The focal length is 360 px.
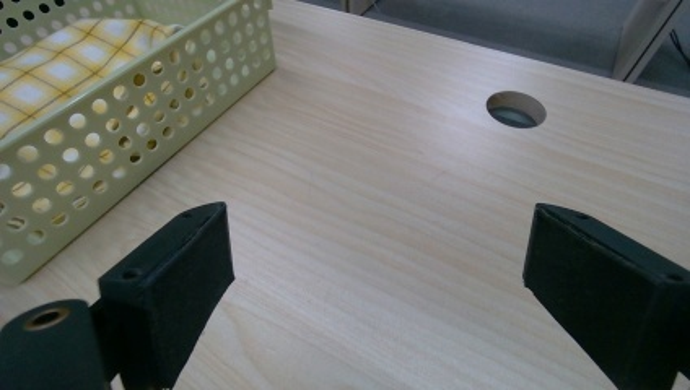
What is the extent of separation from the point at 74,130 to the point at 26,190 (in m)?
0.042

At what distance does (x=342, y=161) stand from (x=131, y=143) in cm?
14.9

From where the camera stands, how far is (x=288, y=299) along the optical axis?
0.209m

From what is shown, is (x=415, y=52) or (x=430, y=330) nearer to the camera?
(x=430, y=330)

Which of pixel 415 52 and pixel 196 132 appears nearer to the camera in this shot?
pixel 196 132

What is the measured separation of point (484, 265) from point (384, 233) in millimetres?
65

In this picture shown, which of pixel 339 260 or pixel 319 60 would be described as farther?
pixel 319 60

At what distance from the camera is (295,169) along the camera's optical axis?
27.0 cm

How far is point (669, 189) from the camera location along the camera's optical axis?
0.822ft

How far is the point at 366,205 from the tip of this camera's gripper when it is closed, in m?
0.136

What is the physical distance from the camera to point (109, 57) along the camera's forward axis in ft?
0.966

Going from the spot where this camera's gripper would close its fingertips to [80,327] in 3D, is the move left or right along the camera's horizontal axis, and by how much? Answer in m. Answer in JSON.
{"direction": "left", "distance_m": 0.050}

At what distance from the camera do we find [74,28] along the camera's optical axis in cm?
29.8

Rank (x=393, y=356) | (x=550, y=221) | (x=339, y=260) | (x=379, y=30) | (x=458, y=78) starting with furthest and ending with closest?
(x=379, y=30) > (x=458, y=78) > (x=339, y=260) > (x=393, y=356) > (x=550, y=221)

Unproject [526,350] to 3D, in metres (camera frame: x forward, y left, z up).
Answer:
(0.188, -0.098, -0.083)

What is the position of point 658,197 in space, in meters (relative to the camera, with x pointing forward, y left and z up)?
(0.246, -0.220, -0.002)

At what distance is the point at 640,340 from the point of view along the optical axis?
6.4 cm

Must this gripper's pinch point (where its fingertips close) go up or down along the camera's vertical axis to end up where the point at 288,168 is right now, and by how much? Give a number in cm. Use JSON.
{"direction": "up", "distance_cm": 2.7}

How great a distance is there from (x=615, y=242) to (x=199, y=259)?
0.287 feet

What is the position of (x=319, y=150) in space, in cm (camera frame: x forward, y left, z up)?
(28.2, 2.0, 3.6)

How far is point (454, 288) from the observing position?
0.690 ft

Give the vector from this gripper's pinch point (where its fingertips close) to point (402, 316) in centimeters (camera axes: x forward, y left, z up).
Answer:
(8.9, -2.4, -6.2)

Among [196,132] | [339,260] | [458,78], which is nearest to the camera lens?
[339,260]

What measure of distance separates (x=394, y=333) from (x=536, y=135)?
201 millimetres

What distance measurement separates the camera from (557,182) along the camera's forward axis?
0.256m

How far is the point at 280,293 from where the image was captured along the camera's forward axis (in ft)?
0.692
